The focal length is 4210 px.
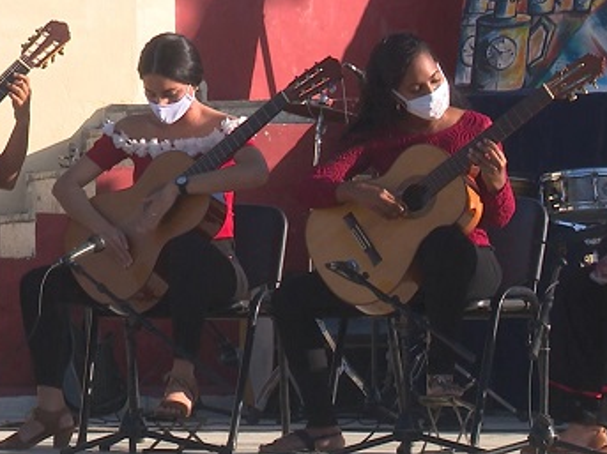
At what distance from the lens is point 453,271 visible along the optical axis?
1145cm

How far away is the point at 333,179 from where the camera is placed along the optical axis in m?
12.0

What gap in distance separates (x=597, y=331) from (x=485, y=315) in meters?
0.34

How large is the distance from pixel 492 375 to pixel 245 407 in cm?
94

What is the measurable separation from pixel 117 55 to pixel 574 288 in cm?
640

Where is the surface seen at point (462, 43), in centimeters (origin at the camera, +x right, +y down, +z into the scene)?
(69, -80, 1827)

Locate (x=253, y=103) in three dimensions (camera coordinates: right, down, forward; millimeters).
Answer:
(-198, -494, 16804)

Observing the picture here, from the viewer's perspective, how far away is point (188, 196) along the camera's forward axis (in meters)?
12.4

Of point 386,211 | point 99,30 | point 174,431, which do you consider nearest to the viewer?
point 386,211

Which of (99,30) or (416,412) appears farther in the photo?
(99,30)

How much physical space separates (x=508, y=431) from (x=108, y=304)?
2.16 meters

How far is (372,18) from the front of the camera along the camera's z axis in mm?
19796

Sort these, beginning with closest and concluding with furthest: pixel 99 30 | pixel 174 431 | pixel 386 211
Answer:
pixel 386 211
pixel 174 431
pixel 99 30

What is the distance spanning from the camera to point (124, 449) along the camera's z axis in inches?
505

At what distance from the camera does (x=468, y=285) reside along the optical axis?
452 inches

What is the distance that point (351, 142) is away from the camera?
12.2 metres

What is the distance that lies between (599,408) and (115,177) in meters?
3.07

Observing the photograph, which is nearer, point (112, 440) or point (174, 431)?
point (112, 440)

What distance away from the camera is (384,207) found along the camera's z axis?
460 inches

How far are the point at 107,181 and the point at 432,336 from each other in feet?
8.98

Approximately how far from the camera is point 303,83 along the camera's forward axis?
12.2 meters

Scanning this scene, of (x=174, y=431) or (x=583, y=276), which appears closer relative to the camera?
(x=583, y=276)

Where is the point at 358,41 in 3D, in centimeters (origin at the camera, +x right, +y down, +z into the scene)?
(26, -87, 1967)
